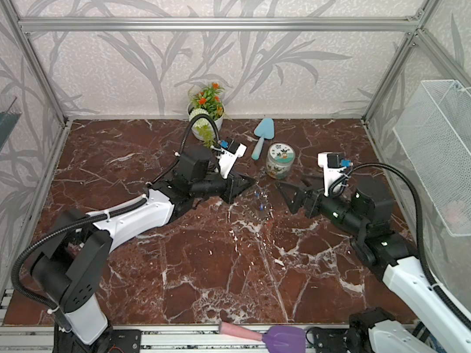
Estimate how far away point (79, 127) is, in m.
1.225
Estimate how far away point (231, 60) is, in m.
1.100
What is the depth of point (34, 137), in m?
1.108
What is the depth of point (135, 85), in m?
1.176
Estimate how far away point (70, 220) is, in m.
0.484
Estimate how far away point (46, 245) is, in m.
0.483
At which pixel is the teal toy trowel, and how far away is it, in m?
(265, 129), 1.194 m
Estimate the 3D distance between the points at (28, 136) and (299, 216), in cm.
91.0
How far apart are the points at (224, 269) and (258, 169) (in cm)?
35.9
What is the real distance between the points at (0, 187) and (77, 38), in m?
0.506
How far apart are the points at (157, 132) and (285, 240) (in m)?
0.592
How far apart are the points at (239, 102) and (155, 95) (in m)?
0.321
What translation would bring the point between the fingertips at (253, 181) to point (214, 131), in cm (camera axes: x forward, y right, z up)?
-6.7, -10.3, 12.6
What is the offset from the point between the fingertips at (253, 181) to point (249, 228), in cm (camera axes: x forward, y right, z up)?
12.6, 0.7, -15.2
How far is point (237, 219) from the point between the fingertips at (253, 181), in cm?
20.0
